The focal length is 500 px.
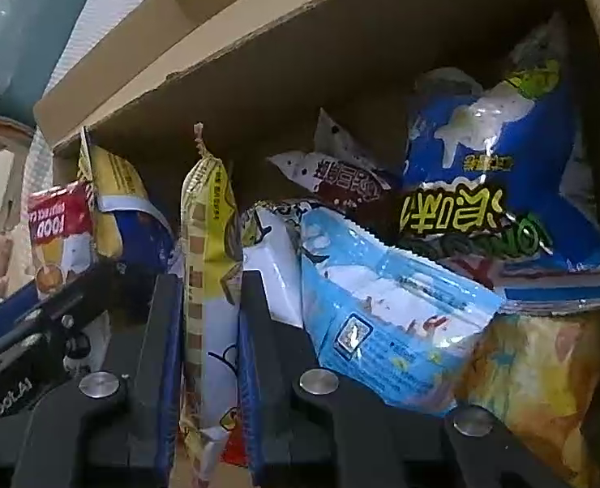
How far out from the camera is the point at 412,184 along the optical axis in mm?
175

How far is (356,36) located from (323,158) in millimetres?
76

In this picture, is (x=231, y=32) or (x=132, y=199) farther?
(x=132, y=199)

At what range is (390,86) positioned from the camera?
0.738 feet

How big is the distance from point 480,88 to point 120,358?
0.147 m

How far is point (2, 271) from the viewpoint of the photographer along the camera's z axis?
6.826ft

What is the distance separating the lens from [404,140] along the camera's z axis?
23.3cm

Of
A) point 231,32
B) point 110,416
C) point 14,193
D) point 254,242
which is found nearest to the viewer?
point 110,416

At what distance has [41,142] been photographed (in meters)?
0.494

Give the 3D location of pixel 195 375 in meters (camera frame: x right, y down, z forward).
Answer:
(-0.021, 0.029, 0.103)

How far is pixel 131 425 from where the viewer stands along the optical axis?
0.073m

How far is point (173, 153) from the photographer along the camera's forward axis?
0.287 meters

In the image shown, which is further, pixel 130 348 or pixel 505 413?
pixel 505 413

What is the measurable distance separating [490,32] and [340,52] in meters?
0.061

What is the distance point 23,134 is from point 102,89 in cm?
27.7

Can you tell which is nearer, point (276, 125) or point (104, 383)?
point (104, 383)

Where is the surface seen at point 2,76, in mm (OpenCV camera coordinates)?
(-335, -184, 469)

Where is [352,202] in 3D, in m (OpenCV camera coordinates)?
(0.023, -0.018, 0.219)

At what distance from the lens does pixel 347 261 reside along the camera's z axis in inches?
6.66

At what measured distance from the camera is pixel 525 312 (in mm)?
162

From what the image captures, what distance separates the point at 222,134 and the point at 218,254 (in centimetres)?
17.2

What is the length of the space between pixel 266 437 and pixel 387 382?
61 millimetres

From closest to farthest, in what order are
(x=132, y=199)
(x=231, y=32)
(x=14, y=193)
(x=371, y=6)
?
(x=371, y=6) < (x=231, y=32) < (x=132, y=199) < (x=14, y=193)
